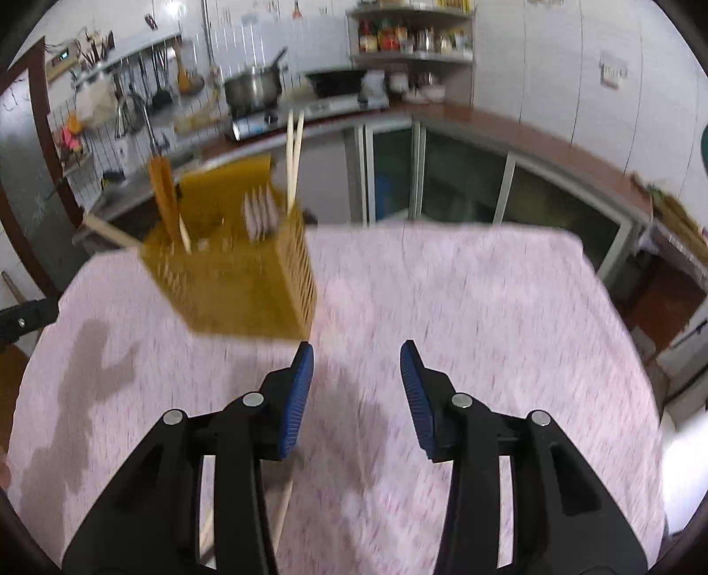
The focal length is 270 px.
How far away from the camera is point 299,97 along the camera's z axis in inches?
42.35

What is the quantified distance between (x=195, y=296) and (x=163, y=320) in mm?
124

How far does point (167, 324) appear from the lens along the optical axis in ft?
0.952

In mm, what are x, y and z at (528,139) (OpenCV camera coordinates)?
(694, -564, 812)

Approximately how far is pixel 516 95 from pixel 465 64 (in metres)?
0.369

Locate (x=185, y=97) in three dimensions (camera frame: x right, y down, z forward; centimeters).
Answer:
(-80.5, -88.4, 89.6)

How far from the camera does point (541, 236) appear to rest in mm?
365

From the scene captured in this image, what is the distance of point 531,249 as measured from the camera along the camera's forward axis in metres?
0.346

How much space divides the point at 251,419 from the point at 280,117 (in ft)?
3.456

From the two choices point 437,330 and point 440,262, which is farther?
point 440,262

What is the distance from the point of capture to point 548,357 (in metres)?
0.226

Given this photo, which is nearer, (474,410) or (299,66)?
(474,410)

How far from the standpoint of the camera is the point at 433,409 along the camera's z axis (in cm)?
7.4

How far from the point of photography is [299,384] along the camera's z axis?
0.091m

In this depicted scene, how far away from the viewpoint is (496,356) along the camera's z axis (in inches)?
9.38

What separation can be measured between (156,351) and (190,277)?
0.140 metres

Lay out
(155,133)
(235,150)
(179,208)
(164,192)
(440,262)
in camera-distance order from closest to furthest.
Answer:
(164,192) < (179,208) < (440,262) < (235,150) < (155,133)

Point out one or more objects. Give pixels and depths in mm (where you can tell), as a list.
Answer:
- kitchen counter (508,128): 915 mm
- pot (252,89): 815 mm
- chopstick (283,508): 155 mm
- corner shelf (411,40)
